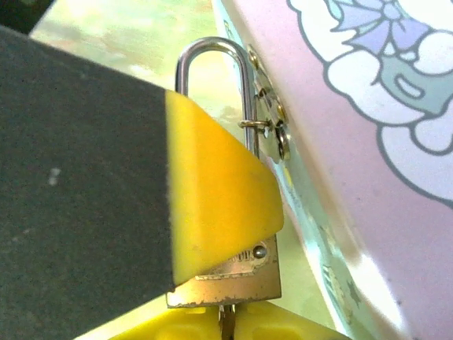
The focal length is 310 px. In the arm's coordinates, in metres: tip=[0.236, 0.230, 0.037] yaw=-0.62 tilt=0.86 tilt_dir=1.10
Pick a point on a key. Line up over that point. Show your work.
Key: at (226, 321)
Where the gripper would land: (228, 309)
Error right in the image: about 0.003 m
Error up in the image: about -0.004 m
Image right, in the arm's axes = (cos(yaw), sin(yaw)) = (cos(-0.62), sin(-0.62)) = (0.814, -0.581)
Image up, in the arm's axes = (-sin(yaw), cos(yaw)) = (0.581, 0.814)
Move = error right * image right + error up * image up = 0.003 * (0.814, -0.581) + (-0.004) * (0.581, 0.814) = (0.000, -0.005) m
Target = tip + move = (0.236, 0.230) + (0.000, -0.005) = (0.236, 0.225) m
Length of the move = sqrt(0.000^2 + (-0.005)^2) = 0.005 m
Already lined up (within 0.02 m)? 0.005 < 0.02, so yes
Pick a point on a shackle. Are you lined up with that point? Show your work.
Shackle: at (212, 49)
Where the gripper would land: (228, 309)
Error right in the image: about 0.002 m
Error up in the image: about 0.075 m
Image right, in the arm's axes = (cos(yaw), sin(yaw)) = (cos(-0.62), sin(-0.62)) = (0.814, -0.581)
Image up, in the arm's axes = (-sin(yaw), cos(yaw)) = (0.581, 0.814)
Move = error right * image right + error up * image up = 0.002 * (0.814, -0.581) + 0.075 * (0.581, 0.814) = (0.045, 0.060) m
Target = tip + move = (0.236, 0.230) + (0.045, 0.060) = (0.281, 0.290) m
Length of the move = sqrt(0.045^2 + 0.060^2) = 0.075 m
Lined up (within 0.02 m)? 0.075 >= 0.02, so no
